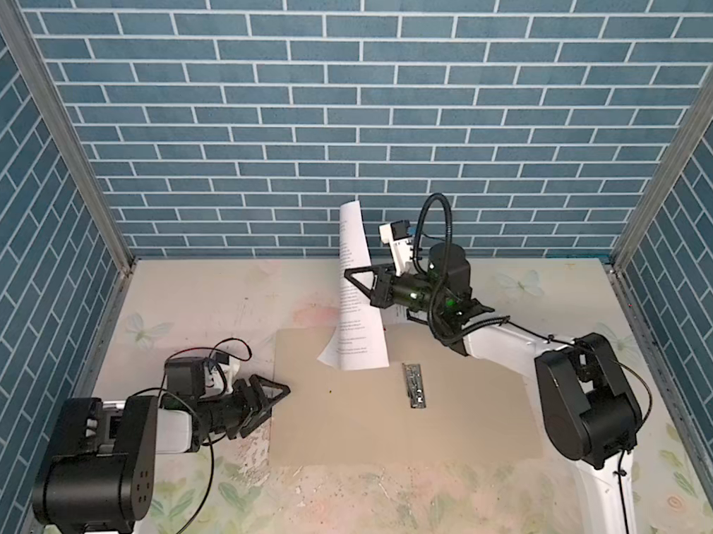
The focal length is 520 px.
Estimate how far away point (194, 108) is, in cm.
98.3
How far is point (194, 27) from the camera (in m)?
0.874
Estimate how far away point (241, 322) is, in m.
1.122
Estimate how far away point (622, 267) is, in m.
1.279
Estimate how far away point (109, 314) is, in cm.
119.7
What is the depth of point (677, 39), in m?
0.893
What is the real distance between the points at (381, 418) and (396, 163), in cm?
51.7
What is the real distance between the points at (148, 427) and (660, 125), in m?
1.059
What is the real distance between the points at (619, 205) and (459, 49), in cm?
53.7
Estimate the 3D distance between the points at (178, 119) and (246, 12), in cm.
25.1
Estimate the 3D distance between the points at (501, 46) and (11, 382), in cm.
100.5
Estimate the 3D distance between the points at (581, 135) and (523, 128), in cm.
12.1
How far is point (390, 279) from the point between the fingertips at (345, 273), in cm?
11.2
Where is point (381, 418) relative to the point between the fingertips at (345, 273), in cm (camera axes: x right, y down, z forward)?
6.6, 26.6, 1.9
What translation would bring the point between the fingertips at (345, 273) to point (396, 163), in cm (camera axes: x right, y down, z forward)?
10.3, -23.6, 13.9
